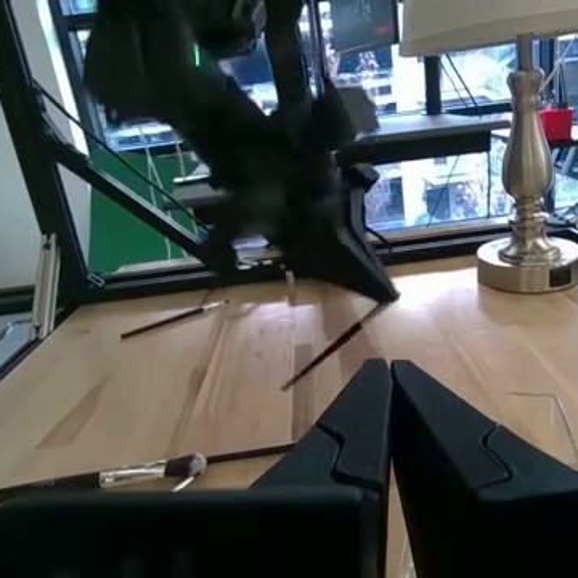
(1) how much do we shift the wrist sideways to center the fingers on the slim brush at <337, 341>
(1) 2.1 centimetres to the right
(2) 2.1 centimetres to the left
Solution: 2
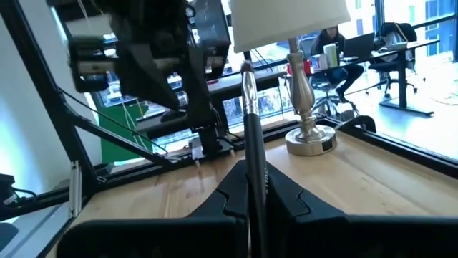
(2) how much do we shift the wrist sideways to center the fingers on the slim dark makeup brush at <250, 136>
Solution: 0.4 centimetres to the left
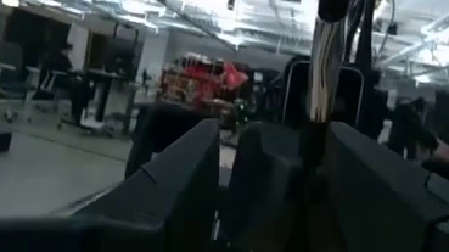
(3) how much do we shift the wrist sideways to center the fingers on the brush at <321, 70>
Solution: 1.1 centimetres to the right
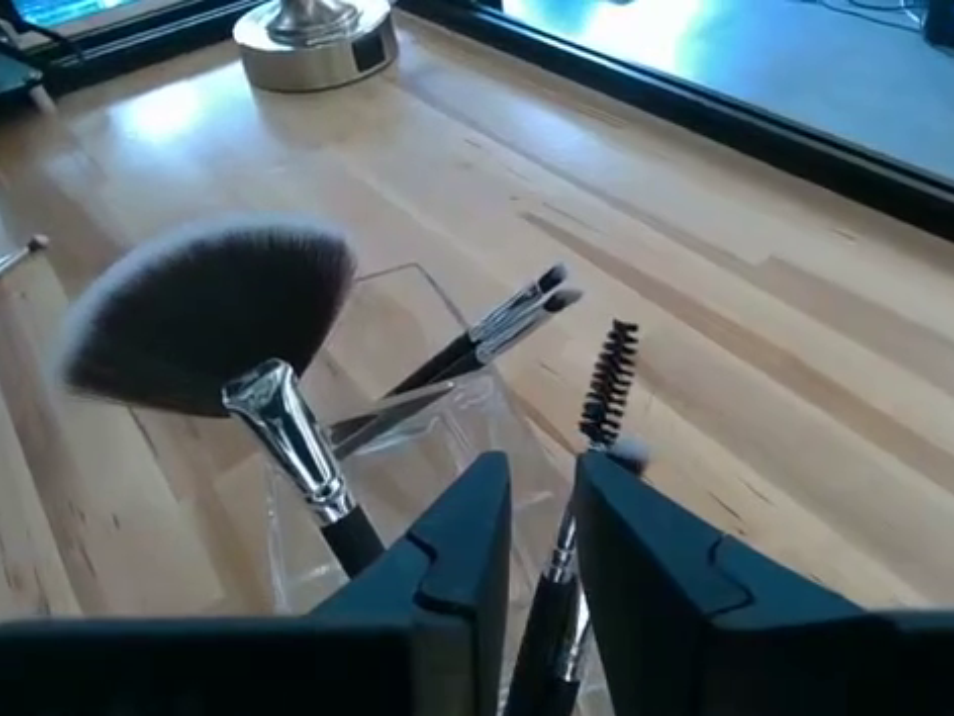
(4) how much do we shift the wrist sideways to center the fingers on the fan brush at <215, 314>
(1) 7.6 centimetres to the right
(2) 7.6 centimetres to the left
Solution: 2
